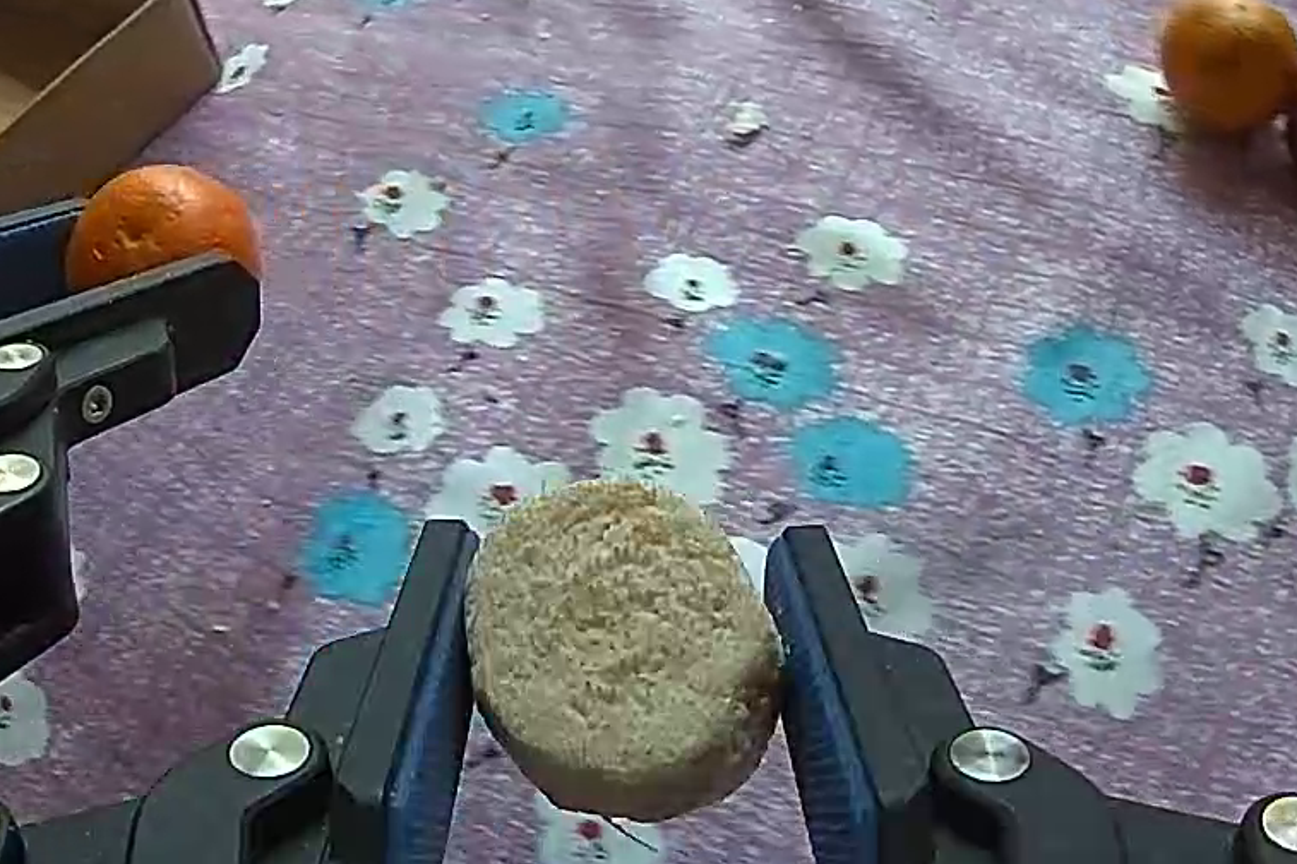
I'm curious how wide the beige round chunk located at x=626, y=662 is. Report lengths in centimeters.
2.8
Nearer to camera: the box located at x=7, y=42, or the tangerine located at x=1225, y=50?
tangerine
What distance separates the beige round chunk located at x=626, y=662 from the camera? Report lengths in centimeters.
9.5
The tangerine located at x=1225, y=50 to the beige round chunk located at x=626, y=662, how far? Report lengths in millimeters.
179
